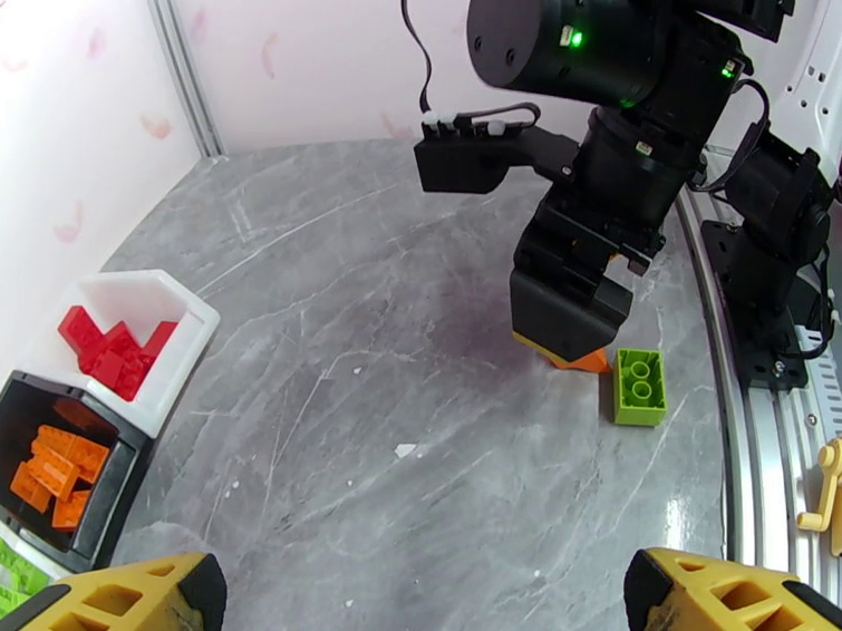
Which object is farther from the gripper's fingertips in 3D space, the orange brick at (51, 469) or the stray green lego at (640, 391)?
The orange brick.
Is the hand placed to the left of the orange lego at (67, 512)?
No.
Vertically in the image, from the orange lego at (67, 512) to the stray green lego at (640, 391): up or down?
Up.
